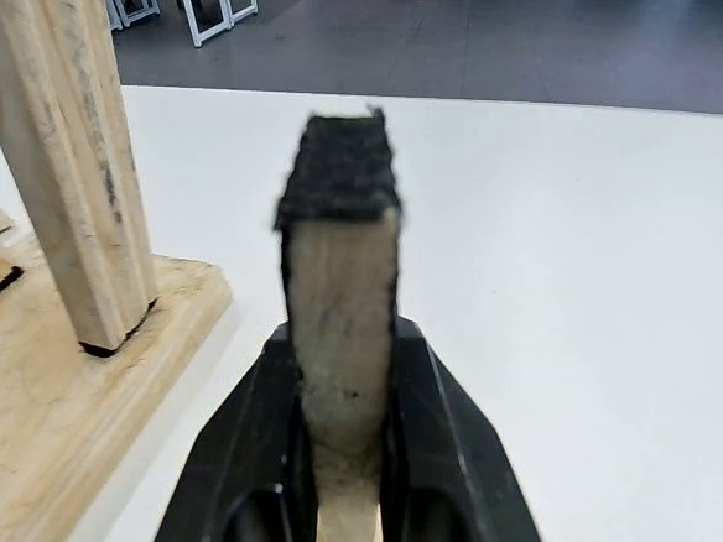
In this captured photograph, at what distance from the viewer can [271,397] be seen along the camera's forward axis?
0.06m

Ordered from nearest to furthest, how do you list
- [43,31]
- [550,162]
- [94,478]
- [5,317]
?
[43,31], [94,478], [5,317], [550,162]

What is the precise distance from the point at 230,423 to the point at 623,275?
22.7 cm

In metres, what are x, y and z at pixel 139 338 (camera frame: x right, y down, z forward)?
(-0.100, 0.031, 0.166)

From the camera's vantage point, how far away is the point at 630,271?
21.4 centimetres

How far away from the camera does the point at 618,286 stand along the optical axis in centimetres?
20.7

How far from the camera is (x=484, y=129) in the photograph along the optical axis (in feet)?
1.07

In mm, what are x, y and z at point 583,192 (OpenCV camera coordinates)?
(150, -53, 264)

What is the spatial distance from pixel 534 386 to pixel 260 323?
135 mm

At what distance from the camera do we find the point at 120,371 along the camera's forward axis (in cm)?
15.4

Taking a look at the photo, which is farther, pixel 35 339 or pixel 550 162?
pixel 550 162

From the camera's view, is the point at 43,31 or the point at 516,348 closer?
the point at 43,31

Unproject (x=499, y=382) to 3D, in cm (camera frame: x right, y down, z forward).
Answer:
(6.3, 5.1, 16.9)

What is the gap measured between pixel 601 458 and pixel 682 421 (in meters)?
0.04

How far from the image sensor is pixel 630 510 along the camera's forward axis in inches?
5.22

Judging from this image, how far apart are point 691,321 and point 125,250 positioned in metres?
0.27

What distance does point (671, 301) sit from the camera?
199 millimetres

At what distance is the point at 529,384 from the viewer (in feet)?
0.55

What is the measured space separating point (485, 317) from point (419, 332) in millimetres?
127

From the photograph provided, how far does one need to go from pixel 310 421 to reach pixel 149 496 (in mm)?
121

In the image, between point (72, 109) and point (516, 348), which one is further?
point (516, 348)

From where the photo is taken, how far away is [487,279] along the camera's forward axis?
8.34 inches

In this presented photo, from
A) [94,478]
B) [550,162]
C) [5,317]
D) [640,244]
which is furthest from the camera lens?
[550,162]
